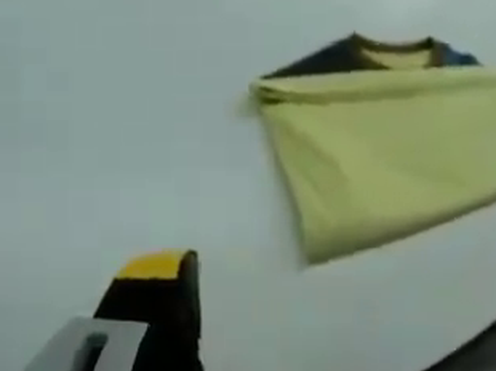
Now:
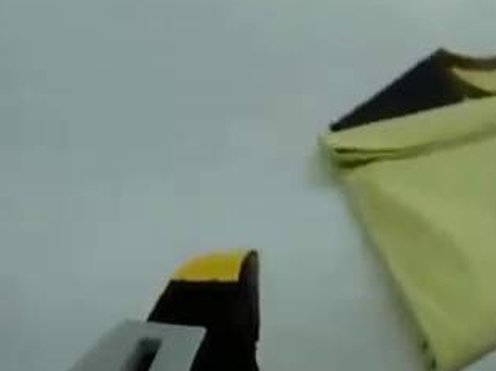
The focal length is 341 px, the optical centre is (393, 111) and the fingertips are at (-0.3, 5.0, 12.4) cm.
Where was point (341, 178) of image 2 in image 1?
[262, 110]
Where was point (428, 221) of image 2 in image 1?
[325, 154]
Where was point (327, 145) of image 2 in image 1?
[255, 85]
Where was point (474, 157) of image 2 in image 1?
[366, 109]
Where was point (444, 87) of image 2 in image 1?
[352, 60]
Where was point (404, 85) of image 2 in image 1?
[319, 56]
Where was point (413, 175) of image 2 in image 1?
[318, 118]
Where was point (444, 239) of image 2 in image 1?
[336, 168]
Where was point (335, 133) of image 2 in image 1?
[262, 80]
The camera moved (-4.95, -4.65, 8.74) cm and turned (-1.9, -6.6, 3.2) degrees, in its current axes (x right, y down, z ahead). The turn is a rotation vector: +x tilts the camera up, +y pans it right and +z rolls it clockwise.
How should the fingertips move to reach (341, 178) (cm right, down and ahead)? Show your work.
Match in image 1: (262, 110)
Lens distortion: small
Without the rotation = (262, 110) rotated by (1.9, 6.6, -3.2) degrees = (305, 105)
Disparity in y = 105 - 178 = -73 px
Pixels from centre = 105 - 111 = -6 px
Depth = (focal length * move down - pixels from centre * move ahead) / disparity = (341 * (-4.65) - (-6) * 8.74) / (-73) = (-1585.65 - (-52.44)) / (-73) = -1533.21 / (-73) = 21.0 cm
Right of the camera = (x - centre x) * depth / focal length = (341 - 393) * 21.0 / 341 = -3.2 cm
Down from the camera = (y - centre y) * depth / focal length = (178 - 111) * 21.0 / 341 = 4.1 cm
Offset = (right, down, depth) - fingertips = (-3.2, 4.1, 21.0) - (-0.3, 5.0, 12.4) = (-2.9, -0.9, 8.6) cm
Between the fingers? no
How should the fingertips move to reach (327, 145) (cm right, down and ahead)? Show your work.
Match in image 1: (255, 85)
Lens distortion: small
Without the rotation = (255, 85) rotated by (1.9, 6.6, -3.2) degrees = (297, 81)
Disparity in y = 81 - 145 = -64 px
Pixels from centre = 81 - 111 = -30 px
Depth = (focal length * move down - pixels from centre * move ahead) / disparity = (341 * (-4.65) - (-30) * 8.74) / (-64) = (-1585.65 - (-262.2)) / (-64) = -1323.45 / (-64) = 20.7 cm
Right of the camera = (x - centre x) * depth / focal length = (327 - 393) * 20.7 / 341 = -4.0 cm
Down from the camera = (y - centre y) * depth / focal length = (145 - 111) * 20.7 / 341 = 2.1 cm
Offset = (right, down, depth) - fingertips = (-4.0, 2.1, 20.7) - (-0.3, 5.0, 12.4) = (-3.7, -2.9, 8.3) cm
Between the fingers? no
